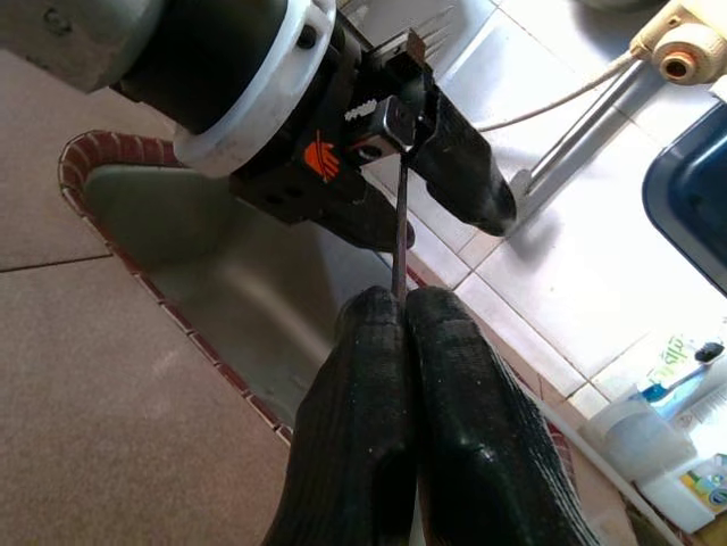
Of the spot at column 698, row 473 and the spot at column 440, row 180, the one in front from the camera's view is the spot at column 440, row 180.
In camera coordinates, the spot at column 334, row 122 has a depth of 126 millimeters.
Measured from the camera, the spot at column 163, row 452 is 156 millimeters away.
Seen from the camera, the spot at column 561, row 19 lies at a depth of 507 millimeters.
Measured from the camera, the spot at column 653, row 403 is 443 millimeters away.
From where the picture was taken, the spot at column 623, row 140 is about 503 millimeters away.
